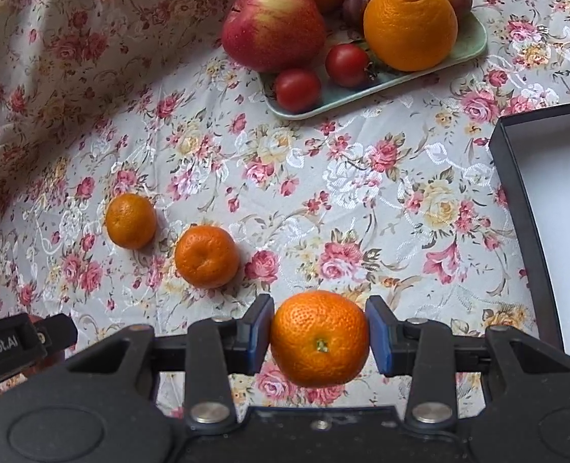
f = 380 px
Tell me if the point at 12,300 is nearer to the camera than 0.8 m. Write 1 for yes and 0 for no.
1
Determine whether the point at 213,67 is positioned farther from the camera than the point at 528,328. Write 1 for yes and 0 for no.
1
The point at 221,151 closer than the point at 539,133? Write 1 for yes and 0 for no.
0
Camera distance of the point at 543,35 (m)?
0.230
